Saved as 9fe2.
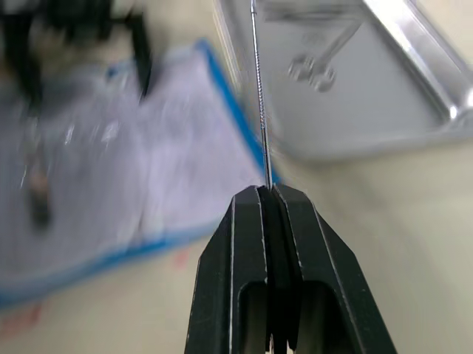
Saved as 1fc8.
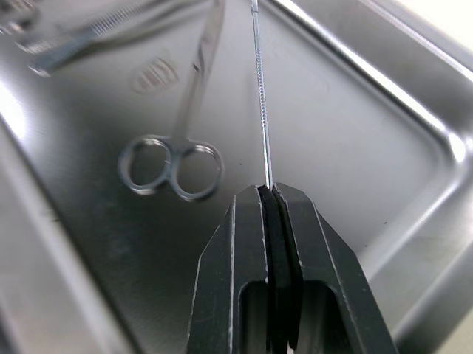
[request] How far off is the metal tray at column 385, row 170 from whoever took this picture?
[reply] ~14.0 cm
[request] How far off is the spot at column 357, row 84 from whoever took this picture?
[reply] ~16.1 cm
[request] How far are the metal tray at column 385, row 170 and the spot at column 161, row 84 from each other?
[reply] ~12.3 cm
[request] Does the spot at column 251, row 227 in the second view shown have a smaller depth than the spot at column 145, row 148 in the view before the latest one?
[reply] Yes
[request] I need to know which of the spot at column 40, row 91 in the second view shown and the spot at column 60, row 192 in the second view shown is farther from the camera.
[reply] The spot at column 40, row 91 in the second view shown
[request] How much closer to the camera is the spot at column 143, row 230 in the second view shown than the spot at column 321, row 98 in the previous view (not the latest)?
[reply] 13.6 cm
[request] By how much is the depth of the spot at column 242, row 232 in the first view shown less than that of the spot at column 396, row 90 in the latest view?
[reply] 8.9 cm
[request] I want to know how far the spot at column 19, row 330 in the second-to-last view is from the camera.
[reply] ~15.3 cm
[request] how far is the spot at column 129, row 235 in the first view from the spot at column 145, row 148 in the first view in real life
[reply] ~6.3 cm
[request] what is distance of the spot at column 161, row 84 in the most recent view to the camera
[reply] ~15.7 cm
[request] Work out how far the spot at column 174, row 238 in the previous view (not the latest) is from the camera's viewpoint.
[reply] ~17.9 cm
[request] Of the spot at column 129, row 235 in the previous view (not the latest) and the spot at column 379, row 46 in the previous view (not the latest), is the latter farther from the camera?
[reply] Yes
